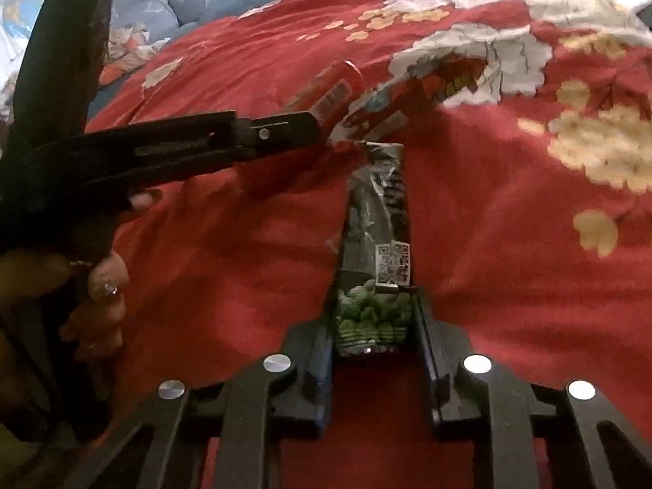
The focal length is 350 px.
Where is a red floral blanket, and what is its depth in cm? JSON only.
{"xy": [594, 224], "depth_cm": 11.4}
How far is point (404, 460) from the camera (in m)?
0.083
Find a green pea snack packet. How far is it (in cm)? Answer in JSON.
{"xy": [373, 310], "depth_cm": 10.2}
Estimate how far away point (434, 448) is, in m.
0.083
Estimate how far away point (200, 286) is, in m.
0.147
